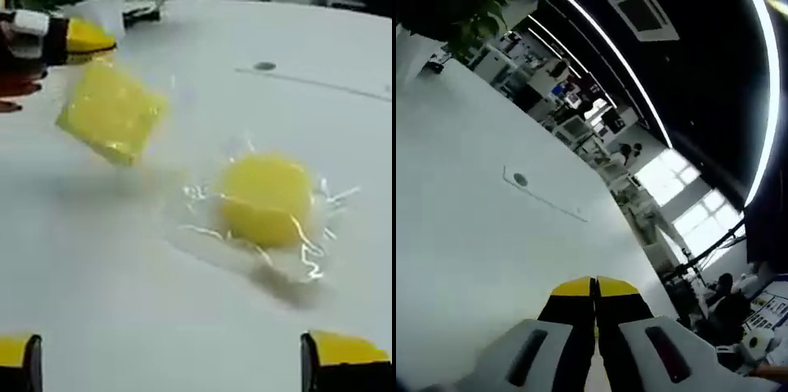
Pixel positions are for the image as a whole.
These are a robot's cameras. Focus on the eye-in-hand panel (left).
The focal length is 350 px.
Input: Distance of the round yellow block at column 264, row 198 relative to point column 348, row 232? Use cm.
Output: Somewhere around 8.7 centimetres.
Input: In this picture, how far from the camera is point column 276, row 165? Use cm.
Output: Roughly 29.7 centimetres.
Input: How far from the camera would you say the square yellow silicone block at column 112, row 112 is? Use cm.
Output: About 30.8 centimetres from the camera.
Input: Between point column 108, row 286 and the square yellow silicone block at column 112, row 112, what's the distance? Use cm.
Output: That's roughly 15.8 centimetres.
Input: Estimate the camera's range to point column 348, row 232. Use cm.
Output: I'd estimate 28.4 centimetres.
